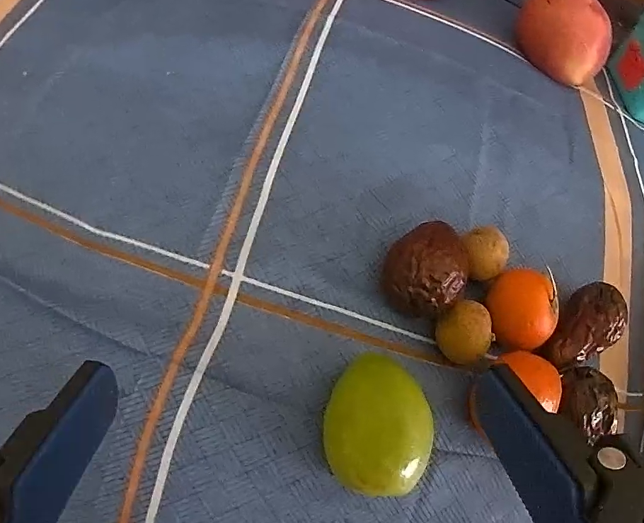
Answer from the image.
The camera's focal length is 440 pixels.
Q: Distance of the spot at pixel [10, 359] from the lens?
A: Roughly 13.6 centimetres
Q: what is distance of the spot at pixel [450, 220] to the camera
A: Roughly 19.7 centimetres
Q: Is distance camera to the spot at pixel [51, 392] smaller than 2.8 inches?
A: No
